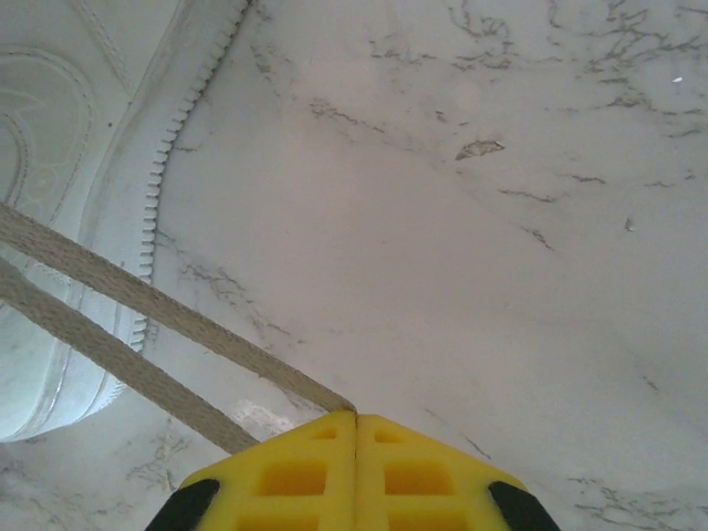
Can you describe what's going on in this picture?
A white shoe is partly visible on the left, resting on a pale, marble-patterned surface with grey veins. Two strands of beige cord stretch across it toward the yellow gripper fingers at the bottom. The rest of the surface is mostly bare, with a few small marks.
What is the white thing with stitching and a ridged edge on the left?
It looks like part of a white shoe.
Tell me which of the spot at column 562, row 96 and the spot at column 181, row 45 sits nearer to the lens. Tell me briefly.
The spot at column 562, row 96 is in front.
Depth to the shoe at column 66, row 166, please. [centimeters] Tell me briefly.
It's roughly 13.3 centimetres from the lens.
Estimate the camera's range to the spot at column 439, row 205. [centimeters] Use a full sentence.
The camera is 14.3 centimetres from the spot at column 439, row 205.
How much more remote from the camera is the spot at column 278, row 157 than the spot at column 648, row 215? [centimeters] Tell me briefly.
It's 4.2 centimetres farther away.
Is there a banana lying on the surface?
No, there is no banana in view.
